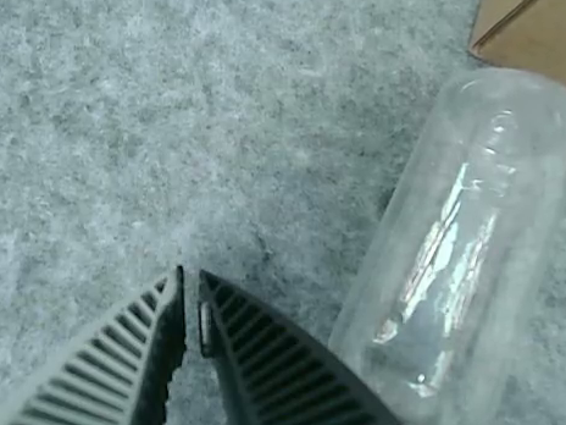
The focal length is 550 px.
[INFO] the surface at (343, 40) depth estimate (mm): 182
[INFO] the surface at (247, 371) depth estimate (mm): 94
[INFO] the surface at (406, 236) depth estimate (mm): 162
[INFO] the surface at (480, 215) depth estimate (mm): 162
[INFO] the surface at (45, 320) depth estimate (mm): 149
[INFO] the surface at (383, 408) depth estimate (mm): 85
